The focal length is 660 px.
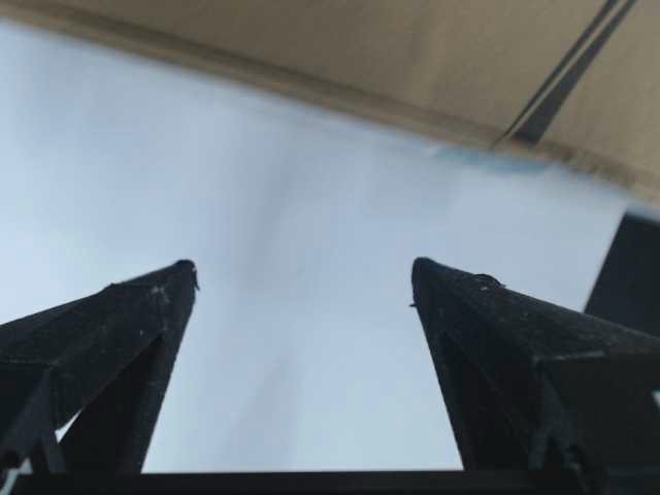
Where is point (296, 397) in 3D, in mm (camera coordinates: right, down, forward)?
(-8, 55, 233)

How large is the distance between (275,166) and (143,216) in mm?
49

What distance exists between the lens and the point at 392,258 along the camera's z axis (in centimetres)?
21.9

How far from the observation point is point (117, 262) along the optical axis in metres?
0.227

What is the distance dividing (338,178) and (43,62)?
0.335 ft

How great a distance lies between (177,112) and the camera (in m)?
0.211

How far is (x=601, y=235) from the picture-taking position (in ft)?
0.695

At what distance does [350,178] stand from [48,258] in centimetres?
10.8

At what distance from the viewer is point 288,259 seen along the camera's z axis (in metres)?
0.222

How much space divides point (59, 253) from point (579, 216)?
175mm

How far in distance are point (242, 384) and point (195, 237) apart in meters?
0.055

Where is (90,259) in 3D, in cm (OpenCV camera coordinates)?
(-7.9, 0.6, 22.7)

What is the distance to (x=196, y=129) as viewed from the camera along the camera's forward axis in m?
0.212

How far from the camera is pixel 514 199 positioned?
0.691 ft

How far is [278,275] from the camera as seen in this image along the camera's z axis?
224 millimetres

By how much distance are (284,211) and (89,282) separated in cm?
7.4

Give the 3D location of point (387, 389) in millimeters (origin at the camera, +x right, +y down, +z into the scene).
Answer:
(24, 51, 229)

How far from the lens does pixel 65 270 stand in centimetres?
22.9
